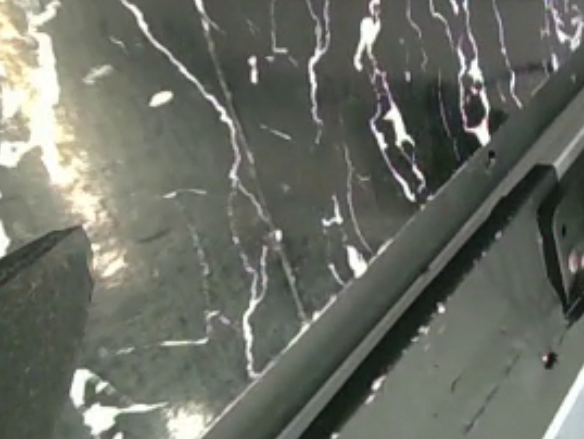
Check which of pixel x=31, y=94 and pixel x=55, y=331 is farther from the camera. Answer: pixel x=31, y=94
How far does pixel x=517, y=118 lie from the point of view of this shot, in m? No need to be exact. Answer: 0.42 m
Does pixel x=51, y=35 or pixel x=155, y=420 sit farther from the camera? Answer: pixel x=155, y=420
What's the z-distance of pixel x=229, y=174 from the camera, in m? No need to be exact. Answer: 0.26 m
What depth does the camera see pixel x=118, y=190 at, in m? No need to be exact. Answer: 0.23 m
